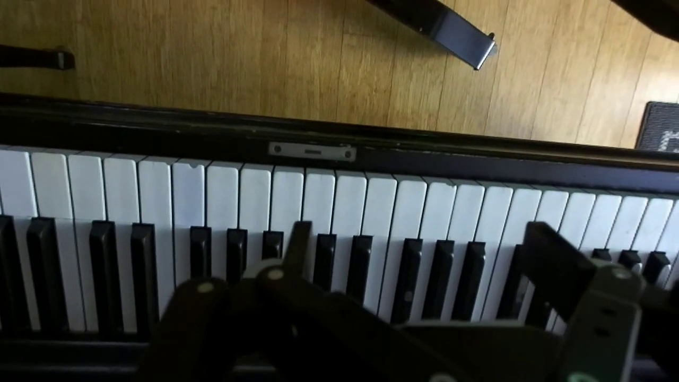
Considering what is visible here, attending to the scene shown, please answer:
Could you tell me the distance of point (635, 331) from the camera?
8.5 centimetres

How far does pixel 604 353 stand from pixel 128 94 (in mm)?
1100

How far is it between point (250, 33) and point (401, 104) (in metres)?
0.418

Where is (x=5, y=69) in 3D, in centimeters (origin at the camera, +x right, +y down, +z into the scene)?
(-80.5, -29.3, 93.3)

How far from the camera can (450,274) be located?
325 millimetres

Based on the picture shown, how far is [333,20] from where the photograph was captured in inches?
37.59

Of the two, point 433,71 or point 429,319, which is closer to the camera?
point 429,319

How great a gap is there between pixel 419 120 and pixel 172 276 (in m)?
0.861

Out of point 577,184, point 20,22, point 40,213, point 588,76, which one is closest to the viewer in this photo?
point 40,213

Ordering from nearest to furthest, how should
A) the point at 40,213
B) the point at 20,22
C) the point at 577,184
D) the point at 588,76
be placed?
the point at 40,213, the point at 577,184, the point at 20,22, the point at 588,76

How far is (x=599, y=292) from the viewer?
0.100 meters

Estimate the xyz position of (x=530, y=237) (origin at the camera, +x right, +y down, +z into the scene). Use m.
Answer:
(0.075, 0.018, 0.154)

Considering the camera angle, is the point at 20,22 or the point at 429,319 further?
the point at 20,22

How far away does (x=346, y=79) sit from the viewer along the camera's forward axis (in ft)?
3.282

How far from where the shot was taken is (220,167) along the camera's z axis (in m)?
0.282

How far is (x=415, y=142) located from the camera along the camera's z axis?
322mm

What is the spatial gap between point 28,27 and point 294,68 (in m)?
0.618

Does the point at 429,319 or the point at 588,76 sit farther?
the point at 588,76

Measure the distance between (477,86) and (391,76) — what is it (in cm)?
23.5

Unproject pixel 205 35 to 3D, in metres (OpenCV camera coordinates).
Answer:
(-0.329, -0.378, 0.940)

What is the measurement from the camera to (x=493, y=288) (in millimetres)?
336

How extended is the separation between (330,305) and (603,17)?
1235 millimetres

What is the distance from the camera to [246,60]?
3.163 ft
